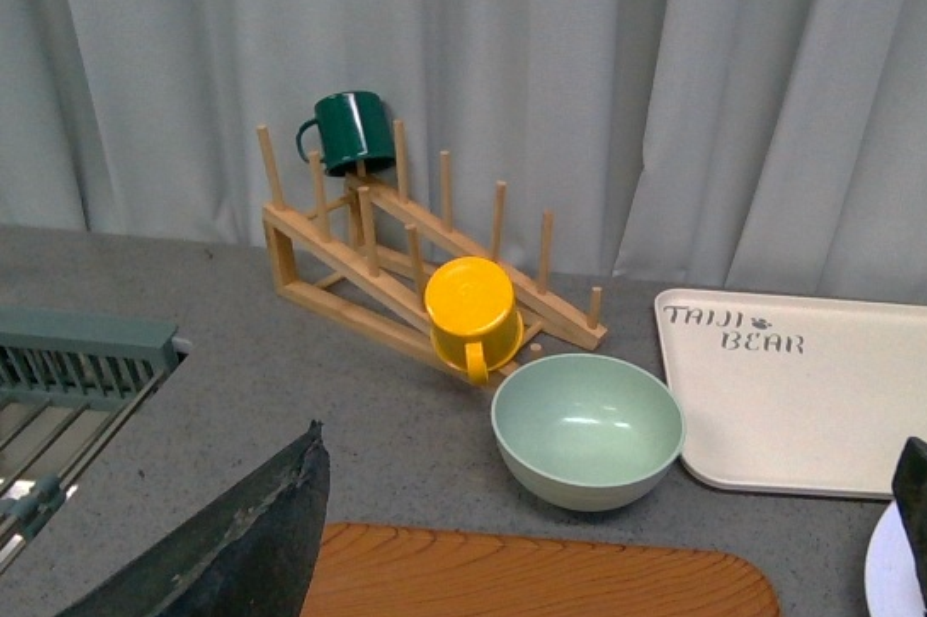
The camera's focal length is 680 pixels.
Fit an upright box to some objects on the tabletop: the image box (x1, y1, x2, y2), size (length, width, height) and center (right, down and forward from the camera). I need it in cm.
green bowl: [492, 354, 685, 512]; [13.8, 13.3, 5.6]; [9.0, 9.6, 48.3] cm

